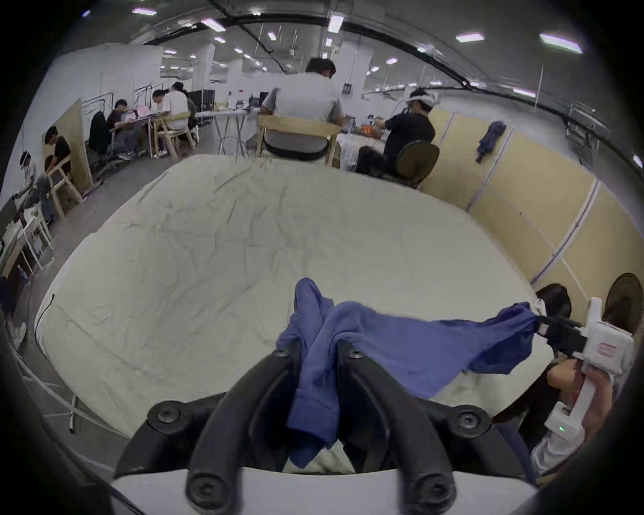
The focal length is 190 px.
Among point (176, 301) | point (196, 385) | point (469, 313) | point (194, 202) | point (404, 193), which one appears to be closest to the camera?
point (196, 385)

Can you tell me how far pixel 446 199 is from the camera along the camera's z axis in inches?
72.55

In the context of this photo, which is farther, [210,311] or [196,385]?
[210,311]

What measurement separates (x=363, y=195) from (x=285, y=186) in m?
0.34

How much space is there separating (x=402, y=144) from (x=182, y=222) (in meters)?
1.63

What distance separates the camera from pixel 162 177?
0.60 metres

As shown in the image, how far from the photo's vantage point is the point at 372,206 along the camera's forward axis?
0.73 meters

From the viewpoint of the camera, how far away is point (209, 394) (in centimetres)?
20.6

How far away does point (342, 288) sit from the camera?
15.98 inches

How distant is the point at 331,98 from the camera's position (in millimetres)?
931

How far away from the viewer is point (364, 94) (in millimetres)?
4514

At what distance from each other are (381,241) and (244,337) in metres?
0.46

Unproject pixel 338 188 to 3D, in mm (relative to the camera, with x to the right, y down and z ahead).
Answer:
(69, -301, 783)

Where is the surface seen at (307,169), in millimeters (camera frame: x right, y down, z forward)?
(-73, -449, 890)

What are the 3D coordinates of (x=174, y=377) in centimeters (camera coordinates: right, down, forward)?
(-23.4, 18.9, 20.3)

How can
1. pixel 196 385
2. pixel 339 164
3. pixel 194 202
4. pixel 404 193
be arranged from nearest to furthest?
1. pixel 196 385
2. pixel 194 202
3. pixel 404 193
4. pixel 339 164

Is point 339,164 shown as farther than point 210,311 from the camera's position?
Yes

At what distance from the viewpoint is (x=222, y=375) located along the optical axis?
234mm

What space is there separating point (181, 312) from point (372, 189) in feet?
2.95

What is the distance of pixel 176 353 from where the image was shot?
0.754ft

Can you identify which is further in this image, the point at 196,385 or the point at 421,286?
the point at 421,286

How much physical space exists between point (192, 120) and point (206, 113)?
2.27 metres

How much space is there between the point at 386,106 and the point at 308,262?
23.847 feet
